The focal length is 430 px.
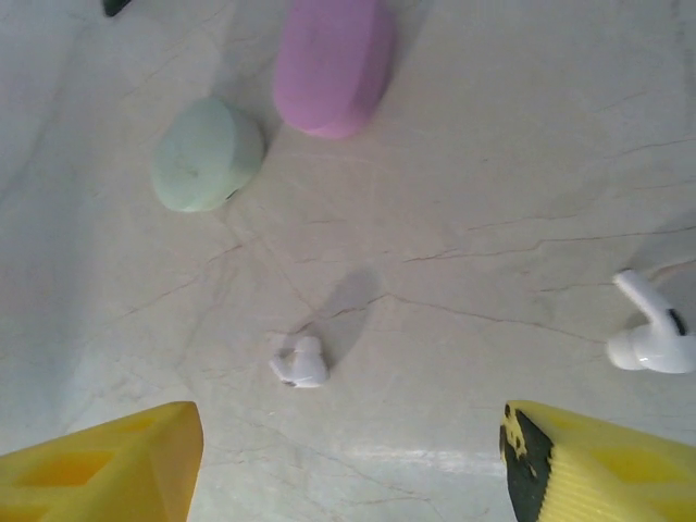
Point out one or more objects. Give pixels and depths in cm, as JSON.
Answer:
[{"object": "bud", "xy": [299, 364], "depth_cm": 18.6}]

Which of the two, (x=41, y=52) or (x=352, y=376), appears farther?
(x=41, y=52)

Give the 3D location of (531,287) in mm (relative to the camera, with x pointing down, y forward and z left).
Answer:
(9, 151, -67)

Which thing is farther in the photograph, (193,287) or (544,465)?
(193,287)

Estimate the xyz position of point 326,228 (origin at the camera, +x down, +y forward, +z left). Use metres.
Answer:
(-0.015, 0.190, 0.007)

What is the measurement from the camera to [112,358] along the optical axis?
0.275m

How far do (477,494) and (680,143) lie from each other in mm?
140

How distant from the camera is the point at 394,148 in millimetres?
172

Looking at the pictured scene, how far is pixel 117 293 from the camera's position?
0.878ft

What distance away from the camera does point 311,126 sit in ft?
0.535

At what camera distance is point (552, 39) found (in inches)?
5.61

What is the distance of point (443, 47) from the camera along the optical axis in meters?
0.160

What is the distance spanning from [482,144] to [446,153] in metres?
0.013

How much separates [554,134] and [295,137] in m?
0.107

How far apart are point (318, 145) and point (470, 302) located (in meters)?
0.094

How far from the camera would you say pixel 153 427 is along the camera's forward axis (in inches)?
3.00

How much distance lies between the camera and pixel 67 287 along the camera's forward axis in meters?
0.296

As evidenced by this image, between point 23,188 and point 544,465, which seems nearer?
point 544,465
